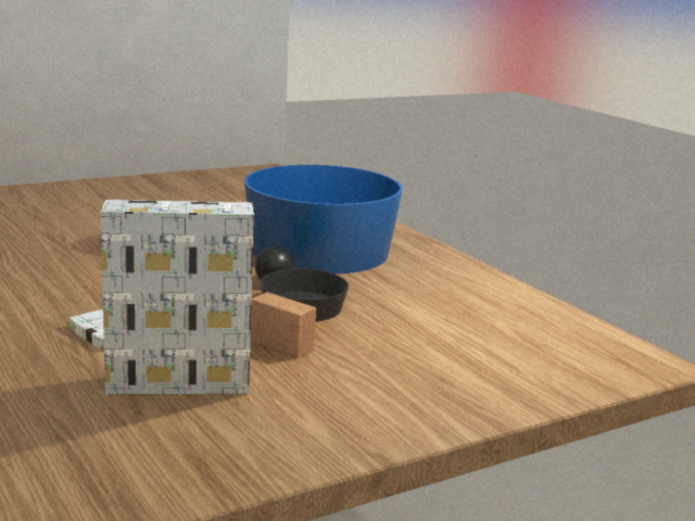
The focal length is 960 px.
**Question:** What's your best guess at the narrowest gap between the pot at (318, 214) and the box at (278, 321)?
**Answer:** 189 mm

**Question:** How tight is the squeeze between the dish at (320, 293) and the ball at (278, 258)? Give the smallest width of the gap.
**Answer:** 5 mm

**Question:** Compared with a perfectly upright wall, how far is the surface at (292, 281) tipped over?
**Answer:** 14°

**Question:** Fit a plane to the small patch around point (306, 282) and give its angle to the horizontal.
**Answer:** 76°

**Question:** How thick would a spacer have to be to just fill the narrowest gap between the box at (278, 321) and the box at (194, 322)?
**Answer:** 62 mm

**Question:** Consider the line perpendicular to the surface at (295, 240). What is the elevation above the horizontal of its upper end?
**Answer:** 8°

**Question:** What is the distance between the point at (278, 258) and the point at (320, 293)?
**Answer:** 64 mm

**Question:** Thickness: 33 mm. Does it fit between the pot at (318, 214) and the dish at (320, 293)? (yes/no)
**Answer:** yes

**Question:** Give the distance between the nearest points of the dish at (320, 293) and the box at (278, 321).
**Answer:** 38 mm

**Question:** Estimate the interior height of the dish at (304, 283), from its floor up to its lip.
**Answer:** 26 mm

